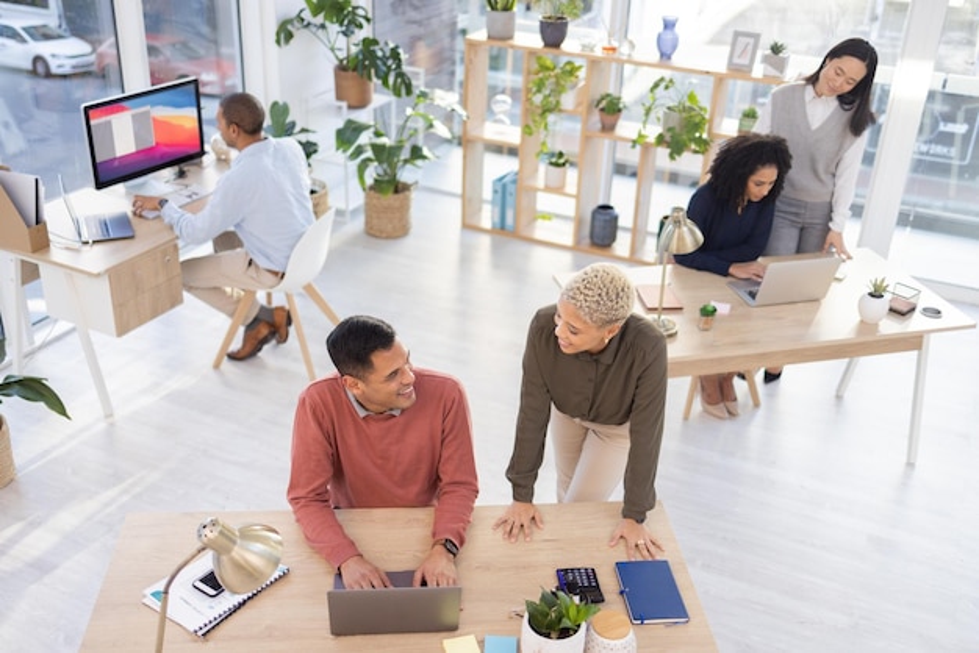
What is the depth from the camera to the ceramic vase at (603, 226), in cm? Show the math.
Edge pixels: (605, 203), (602, 248)
True size across the line of sight ~ 26.5 cm
Size in the image = sqrt((605 - 602)**2 + (248 - 203)**2) = 45 px
Focal length ~ 980 px
Distance = focal length * true size / size in the image = 980 * 26.5 / 45 = 577.1 cm
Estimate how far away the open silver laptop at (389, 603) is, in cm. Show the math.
Edge pixels: (327, 605), (461, 600)
True size across the line of sight ~ 28.5 cm
Size in the image = sqrt((461 - 327)**2 + (605 - 600)**2) = 134 px
Distance = focal length * true size / size in the image = 980 * 28.5 / 134 = 208.4 cm
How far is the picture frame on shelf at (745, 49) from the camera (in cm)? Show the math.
Edge pixels: (747, 31), (740, 72)
True size across the line of sight ~ 21.3 cm
Size in the image = sqrt((747 - 740)**2 + (72 - 31)**2) = 42 px
Distance = focal length * true size / size in the image = 980 * 21.3 / 42 = 497.0 cm
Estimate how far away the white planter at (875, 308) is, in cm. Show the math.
Edge pixels: (869, 292), (869, 324)
True size across the line of sight ~ 11.8 cm
Size in the image = 324 - 292 = 32 px
Distance = focal length * true size / size in the image = 980 * 11.8 / 32 = 361.4 cm
